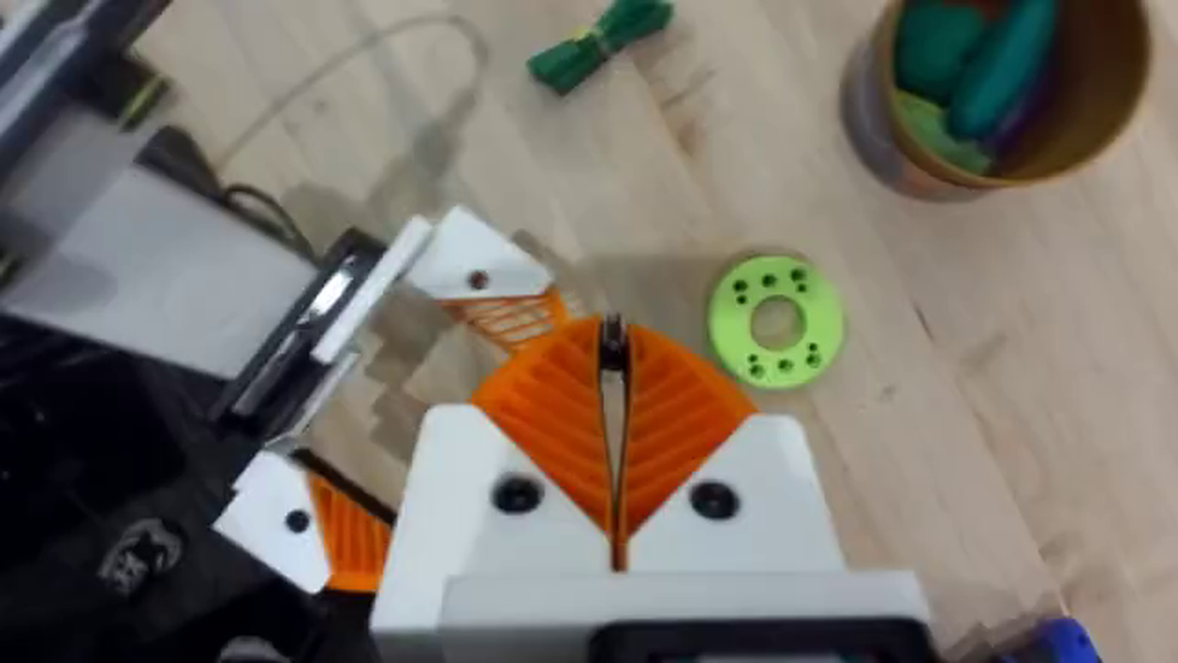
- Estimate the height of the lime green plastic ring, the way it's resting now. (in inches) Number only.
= 0.8
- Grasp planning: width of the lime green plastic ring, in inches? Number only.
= 3.4
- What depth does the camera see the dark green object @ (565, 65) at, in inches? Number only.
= 16.8
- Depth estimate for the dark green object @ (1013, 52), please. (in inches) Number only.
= 14.6
